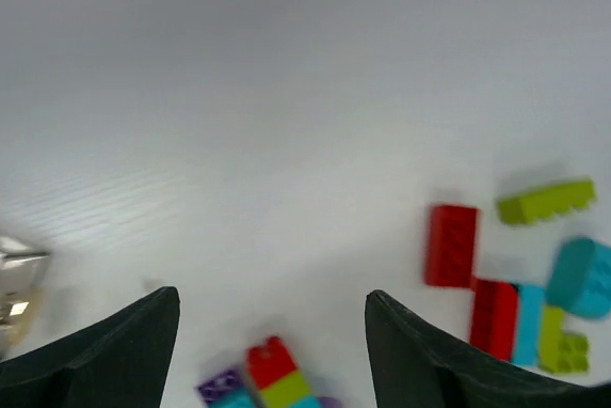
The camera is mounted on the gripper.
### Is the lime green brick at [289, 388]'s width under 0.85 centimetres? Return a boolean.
False

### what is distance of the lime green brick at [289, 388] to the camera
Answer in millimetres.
289 millimetres.

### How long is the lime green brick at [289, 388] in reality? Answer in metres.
0.032 metres.

